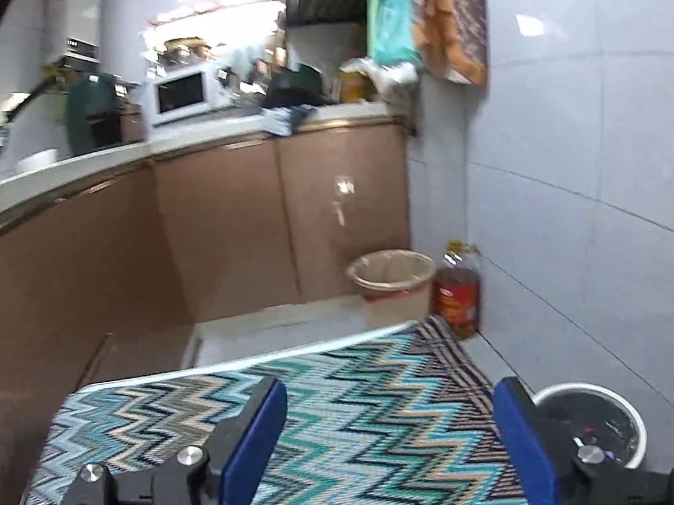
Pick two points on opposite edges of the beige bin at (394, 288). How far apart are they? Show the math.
Physical size ≈ 22.1 cm
Edge pixels: (361, 293), (432, 279)
Apparent size = √((432 − 361)² + (293 − 279)²) = 72 px
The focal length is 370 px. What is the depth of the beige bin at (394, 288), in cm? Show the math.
Distance = focal length × physical size / apparent size = 370 × 22.1 / 72 = 113.6 cm
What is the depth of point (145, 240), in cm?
92.3
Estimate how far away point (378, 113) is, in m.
1.176
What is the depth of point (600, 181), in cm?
62.3
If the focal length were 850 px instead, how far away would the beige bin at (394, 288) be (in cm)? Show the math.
Distance = focal length × physical size / apparent size = 850 × 22.1 / 72 = 260.9 cm
